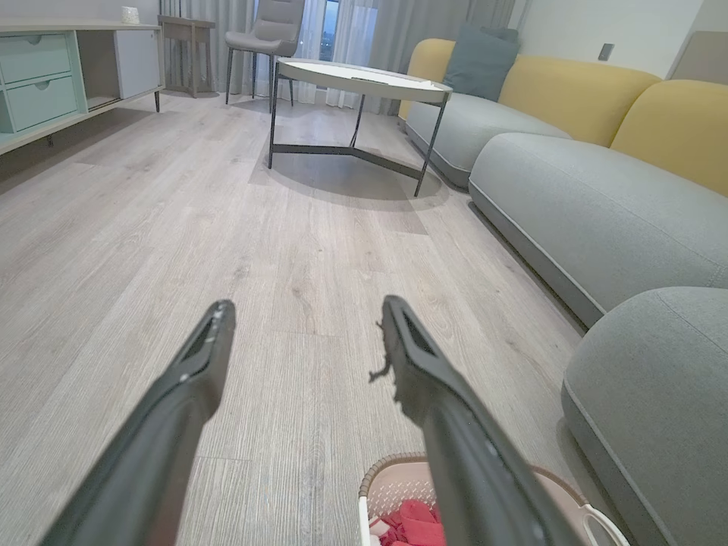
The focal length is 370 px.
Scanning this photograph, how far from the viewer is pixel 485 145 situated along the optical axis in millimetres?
1706

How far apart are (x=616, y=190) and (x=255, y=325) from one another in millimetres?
1023

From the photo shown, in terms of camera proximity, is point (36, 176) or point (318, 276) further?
point (36, 176)

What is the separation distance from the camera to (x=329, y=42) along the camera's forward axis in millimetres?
3541

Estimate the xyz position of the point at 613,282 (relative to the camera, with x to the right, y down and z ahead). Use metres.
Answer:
(0.601, 0.022, 0.964)

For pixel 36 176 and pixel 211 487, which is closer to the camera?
pixel 211 487

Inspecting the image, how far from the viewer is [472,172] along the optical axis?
1.769 meters

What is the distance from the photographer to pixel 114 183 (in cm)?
130.5

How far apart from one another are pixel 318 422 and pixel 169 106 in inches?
106.29

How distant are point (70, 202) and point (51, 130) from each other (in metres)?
0.365

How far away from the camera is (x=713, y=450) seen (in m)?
0.480

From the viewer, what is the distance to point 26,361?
0.631 metres

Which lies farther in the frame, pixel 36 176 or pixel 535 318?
pixel 36 176

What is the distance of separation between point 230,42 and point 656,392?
3214 millimetres

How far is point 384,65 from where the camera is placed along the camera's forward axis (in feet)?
12.011

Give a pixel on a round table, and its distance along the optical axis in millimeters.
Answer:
[365,76], 1659 millimeters

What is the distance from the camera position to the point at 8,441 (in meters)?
0.512

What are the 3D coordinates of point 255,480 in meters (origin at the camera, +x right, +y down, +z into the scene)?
(-0.168, 0.322, 0.562)
